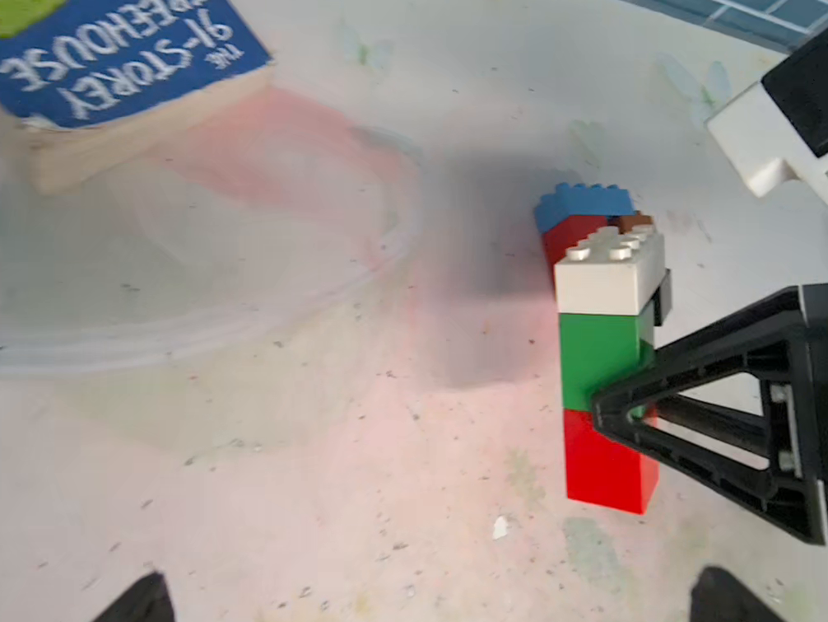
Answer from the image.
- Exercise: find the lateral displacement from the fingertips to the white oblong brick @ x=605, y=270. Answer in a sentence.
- Measured sideways from the fingers, the position of the white oblong brick @ x=605, y=270 is 6.8 centimetres right.
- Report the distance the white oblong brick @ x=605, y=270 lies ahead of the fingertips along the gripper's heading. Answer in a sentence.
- To be level with the white oblong brick @ x=605, y=270, the gripper must still advance 12.9 centimetres.
